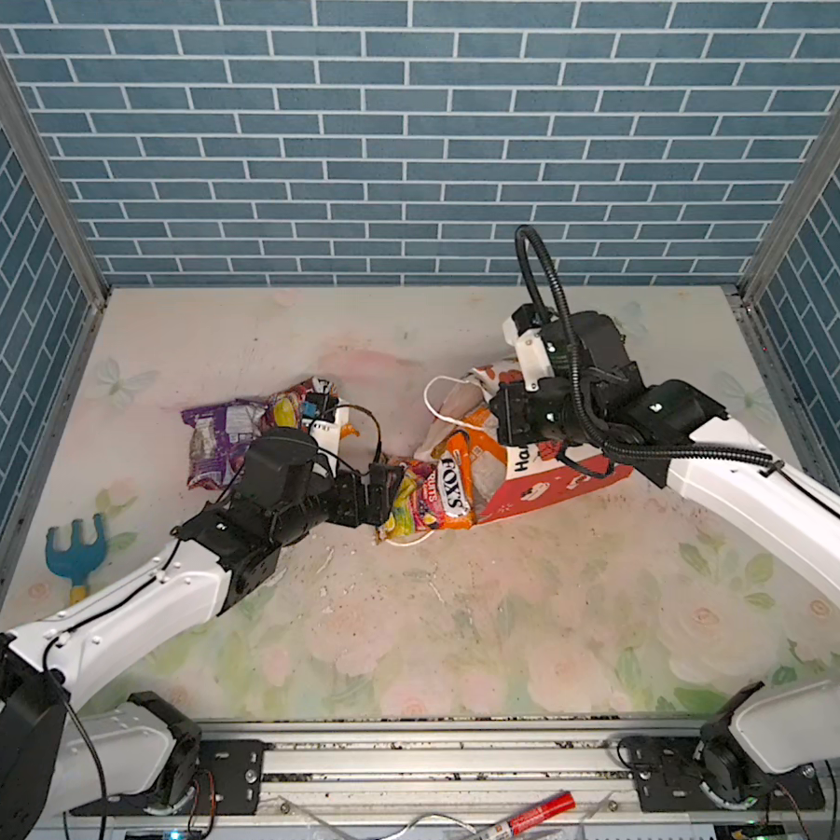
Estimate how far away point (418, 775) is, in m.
0.765
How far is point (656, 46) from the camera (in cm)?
94.0
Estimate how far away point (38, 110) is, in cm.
101.6
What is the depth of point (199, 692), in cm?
81.7
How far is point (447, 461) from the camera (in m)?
0.941
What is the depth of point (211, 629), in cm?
86.2
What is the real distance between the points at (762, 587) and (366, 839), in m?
0.575
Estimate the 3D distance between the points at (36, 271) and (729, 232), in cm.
116.0
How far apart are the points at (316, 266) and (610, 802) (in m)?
0.907
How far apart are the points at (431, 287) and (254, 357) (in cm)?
34.3
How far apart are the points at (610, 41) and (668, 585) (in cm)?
73.4
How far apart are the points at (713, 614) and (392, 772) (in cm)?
44.3
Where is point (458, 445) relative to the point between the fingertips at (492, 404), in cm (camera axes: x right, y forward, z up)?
-2.9, 14.3, -6.9
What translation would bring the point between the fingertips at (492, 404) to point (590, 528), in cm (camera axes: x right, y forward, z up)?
15.3, 12.7, -18.2
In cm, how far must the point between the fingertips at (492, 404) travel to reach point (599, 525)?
27.8
